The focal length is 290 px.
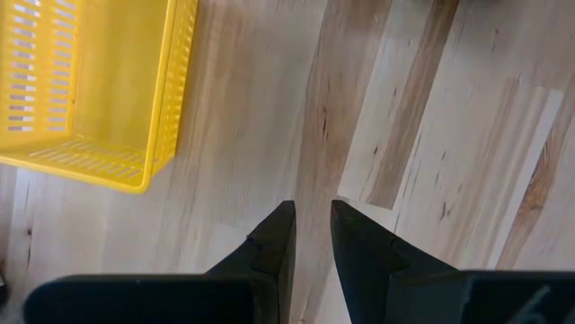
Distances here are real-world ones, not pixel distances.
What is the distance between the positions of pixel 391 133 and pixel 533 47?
0.373 ft

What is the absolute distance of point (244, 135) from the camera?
9.07 inches

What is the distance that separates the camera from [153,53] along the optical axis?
22.7 centimetres

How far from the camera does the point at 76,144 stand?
9.22 inches

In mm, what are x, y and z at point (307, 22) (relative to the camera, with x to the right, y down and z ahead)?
(13, -106, 215)

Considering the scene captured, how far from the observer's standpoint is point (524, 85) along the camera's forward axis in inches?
8.16

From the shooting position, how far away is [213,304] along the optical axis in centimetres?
3.6

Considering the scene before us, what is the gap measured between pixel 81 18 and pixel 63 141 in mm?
99

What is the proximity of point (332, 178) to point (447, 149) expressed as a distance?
89 mm

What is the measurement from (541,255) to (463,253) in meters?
0.06

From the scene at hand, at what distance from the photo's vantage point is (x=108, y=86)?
234 millimetres

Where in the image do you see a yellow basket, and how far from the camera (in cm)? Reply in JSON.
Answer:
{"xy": [90, 85], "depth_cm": 23.5}

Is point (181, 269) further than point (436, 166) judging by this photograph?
Yes

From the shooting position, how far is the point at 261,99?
8.88 inches

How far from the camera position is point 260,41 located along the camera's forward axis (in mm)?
220

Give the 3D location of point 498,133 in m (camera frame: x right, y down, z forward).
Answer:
(0.154, -0.023, 0.213)

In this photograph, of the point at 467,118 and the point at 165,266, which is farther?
the point at 165,266
